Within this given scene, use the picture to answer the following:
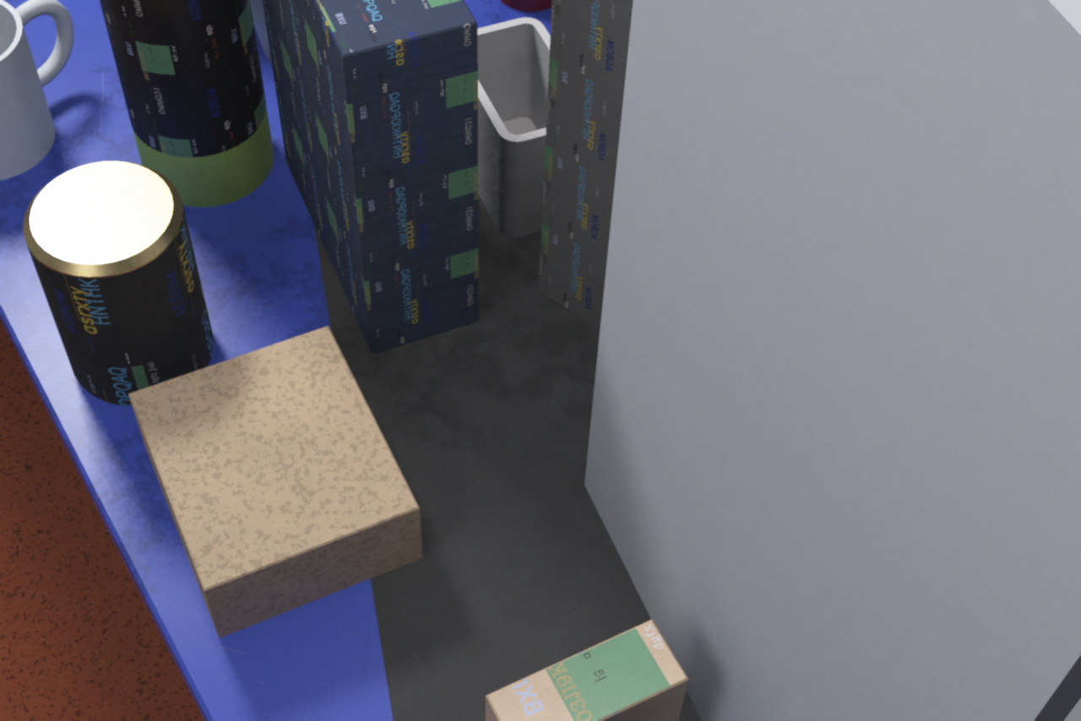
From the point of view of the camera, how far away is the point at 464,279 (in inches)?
30.45

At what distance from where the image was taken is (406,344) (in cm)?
79.5

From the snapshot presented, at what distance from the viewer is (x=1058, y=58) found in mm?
301

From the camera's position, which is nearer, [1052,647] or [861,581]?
[1052,647]

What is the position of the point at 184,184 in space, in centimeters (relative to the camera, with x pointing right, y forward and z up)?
(-20.0, 83.8, 9.9)

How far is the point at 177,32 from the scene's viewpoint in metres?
0.751

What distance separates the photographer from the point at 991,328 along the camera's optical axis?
1.159ft

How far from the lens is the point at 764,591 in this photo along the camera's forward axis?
548mm

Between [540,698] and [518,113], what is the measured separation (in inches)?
16.63

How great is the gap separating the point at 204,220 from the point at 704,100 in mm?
446

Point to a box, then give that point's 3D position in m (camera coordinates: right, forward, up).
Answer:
[386,154], at (-0.071, 0.681, 0.094)

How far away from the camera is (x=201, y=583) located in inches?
25.77

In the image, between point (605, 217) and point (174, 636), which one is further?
point (605, 217)

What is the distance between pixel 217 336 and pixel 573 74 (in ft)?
0.814

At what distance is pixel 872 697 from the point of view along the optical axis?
0.482 meters

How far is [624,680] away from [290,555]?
0.167 meters

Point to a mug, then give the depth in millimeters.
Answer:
(25, 84), 832 millimeters

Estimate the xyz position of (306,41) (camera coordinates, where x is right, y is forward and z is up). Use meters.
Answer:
(-0.109, 0.694, 0.149)
